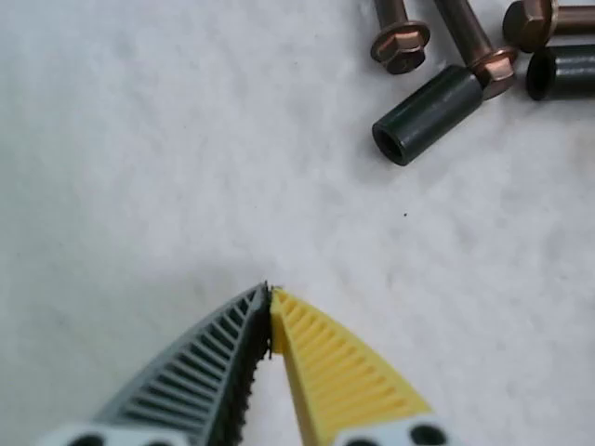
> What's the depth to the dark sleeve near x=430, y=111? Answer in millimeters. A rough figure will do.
162
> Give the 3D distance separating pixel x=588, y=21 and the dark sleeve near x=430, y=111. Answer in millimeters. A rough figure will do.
80
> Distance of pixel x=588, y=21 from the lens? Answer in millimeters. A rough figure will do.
172
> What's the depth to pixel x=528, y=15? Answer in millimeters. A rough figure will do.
168
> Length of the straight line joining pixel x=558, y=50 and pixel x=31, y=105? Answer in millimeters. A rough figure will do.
227
